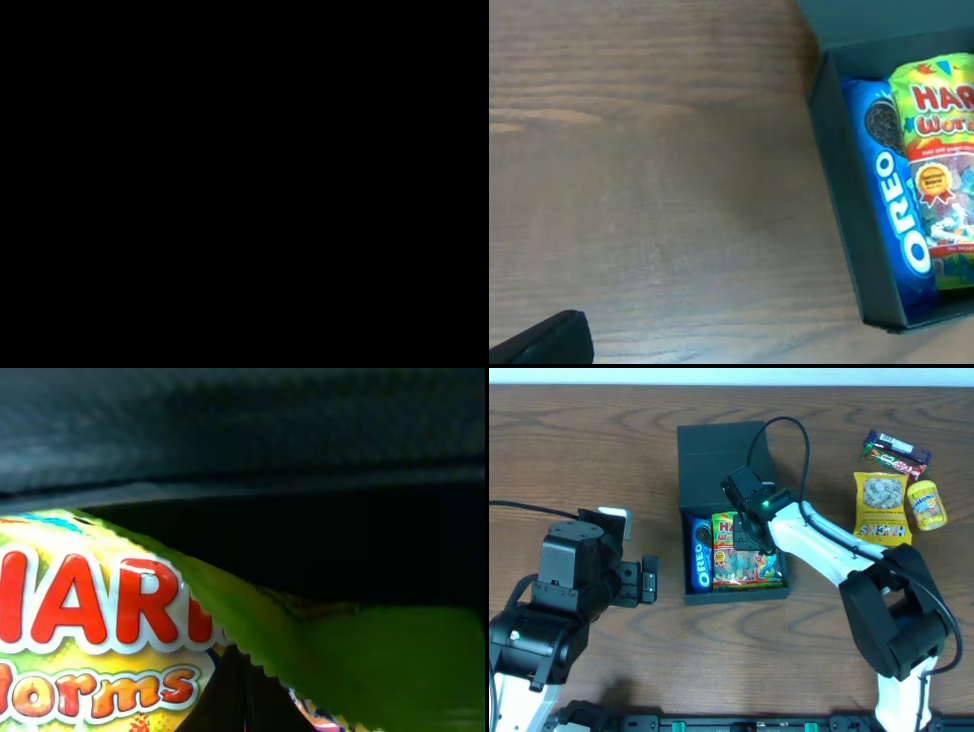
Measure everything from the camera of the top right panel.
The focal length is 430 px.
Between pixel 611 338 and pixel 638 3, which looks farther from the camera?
pixel 638 3

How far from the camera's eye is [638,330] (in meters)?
0.31

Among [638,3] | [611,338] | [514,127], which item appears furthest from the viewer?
[638,3]

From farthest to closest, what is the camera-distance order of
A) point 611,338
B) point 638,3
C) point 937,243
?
1. point 638,3
2. point 611,338
3. point 937,243

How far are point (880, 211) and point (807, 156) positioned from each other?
0.08 metres

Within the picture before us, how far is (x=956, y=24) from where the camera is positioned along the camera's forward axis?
27.8 centimetres

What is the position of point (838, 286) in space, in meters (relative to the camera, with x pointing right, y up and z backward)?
(0.081, -0.078, -0.311)

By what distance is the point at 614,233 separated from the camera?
0.33 m

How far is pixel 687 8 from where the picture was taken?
373 millimetres

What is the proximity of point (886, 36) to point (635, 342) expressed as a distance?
273mm

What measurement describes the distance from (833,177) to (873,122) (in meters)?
0.05

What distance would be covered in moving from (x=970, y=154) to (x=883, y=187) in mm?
78

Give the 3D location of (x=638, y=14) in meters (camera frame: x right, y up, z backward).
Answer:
(-0.078, 0.143, -0.373)

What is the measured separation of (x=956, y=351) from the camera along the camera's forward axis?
11.62 inches

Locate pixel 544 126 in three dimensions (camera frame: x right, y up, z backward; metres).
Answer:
(-0.145, 0.043, -0.350)

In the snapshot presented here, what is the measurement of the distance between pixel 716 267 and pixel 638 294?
0.193 ft

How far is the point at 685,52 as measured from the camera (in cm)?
36.3

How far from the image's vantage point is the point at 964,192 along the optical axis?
29.2 cm

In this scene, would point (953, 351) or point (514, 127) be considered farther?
point (514, 127)

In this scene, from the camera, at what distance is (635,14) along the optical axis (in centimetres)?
37.3

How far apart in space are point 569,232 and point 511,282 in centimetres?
5.1

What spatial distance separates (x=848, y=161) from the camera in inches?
11.08
